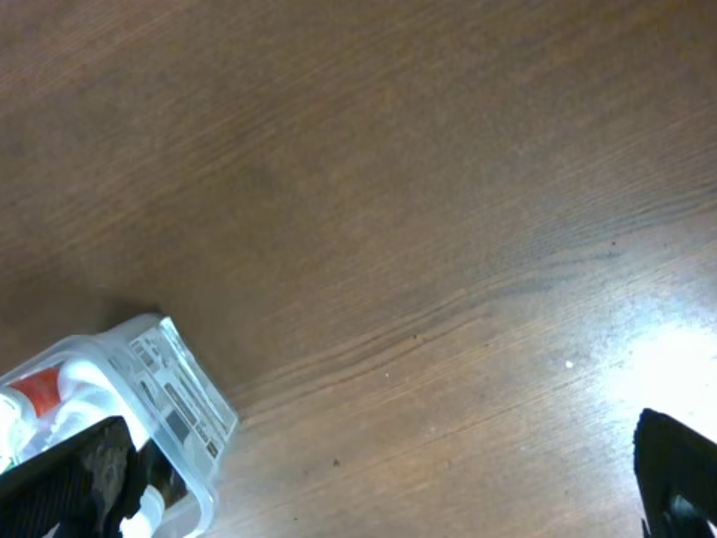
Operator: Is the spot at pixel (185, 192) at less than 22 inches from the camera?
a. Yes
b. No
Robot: a.
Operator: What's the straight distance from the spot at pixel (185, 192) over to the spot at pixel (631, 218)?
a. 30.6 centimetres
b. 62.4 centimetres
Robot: a.
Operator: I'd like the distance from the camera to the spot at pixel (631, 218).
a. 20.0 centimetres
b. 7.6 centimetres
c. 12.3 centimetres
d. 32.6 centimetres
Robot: d.
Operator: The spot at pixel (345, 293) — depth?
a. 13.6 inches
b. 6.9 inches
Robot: a.
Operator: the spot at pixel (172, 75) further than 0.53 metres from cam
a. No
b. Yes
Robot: a.
